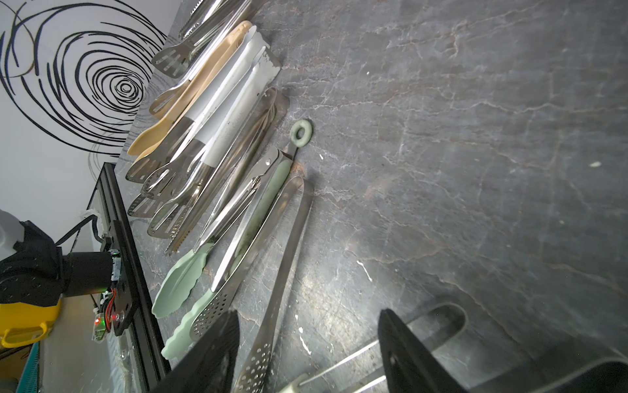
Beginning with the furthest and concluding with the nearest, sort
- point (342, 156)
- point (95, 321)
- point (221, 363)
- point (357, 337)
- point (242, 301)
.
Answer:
1. point (95, 321)
2. point (242, 301)
3. point (342, 156)
4. point (357, 337)
5. point (221, 363)

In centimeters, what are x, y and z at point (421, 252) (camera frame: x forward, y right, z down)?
(13.5, 7.0, 3.3)

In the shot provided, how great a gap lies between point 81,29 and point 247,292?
1.932 ft

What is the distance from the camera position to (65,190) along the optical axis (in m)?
0.538

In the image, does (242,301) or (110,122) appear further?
(110,122)

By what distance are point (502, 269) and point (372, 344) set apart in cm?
8.5

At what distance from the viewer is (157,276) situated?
1.038 feet

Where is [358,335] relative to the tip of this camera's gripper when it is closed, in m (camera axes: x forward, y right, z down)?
(0.052, 0.034, 0.037)

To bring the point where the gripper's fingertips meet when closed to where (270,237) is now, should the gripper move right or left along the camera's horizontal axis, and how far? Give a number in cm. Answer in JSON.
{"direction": "left", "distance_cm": 3.5}

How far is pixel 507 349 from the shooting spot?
108 millimetres

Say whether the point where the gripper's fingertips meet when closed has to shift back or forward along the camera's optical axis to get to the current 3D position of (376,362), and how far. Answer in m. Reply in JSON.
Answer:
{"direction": "forward", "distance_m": 0.044}

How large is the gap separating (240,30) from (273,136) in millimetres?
137

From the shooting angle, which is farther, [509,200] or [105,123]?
[105,123]

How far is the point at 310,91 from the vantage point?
8.20 inches

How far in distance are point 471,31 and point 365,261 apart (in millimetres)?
154

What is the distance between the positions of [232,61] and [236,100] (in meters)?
0.058

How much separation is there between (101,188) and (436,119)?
2.337 ft

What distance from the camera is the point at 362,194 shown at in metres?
0.162

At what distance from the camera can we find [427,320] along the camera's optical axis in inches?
5.03

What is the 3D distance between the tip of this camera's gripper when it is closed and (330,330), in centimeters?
7.8

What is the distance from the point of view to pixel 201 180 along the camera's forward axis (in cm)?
26.1

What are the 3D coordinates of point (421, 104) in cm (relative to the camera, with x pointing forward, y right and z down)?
(14.9, 7.8, -5.8)

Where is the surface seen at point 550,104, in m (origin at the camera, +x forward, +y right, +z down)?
(0.113, 0.126, -0.044)

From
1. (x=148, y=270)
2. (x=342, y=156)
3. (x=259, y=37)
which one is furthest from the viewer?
(x=148, y=270)

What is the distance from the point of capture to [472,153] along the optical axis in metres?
0.129

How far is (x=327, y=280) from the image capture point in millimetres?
167

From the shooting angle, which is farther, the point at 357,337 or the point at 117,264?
the point at 117,264
